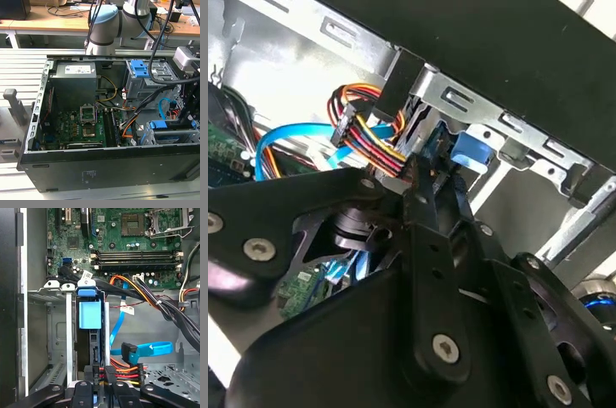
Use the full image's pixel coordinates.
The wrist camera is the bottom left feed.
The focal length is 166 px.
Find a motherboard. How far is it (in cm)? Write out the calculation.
Pixel: (134, 233)
Opposite edges: (47, 248), (180, 248)
Span in the image = 180 - 47 = 133 px
True span: about 24.1 cm
Distance = focal length * true span / span in the image = 166 * 24.1 / 133 = 30.1 cm
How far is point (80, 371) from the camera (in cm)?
16.4
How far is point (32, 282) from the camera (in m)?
0.23
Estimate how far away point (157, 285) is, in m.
0.30
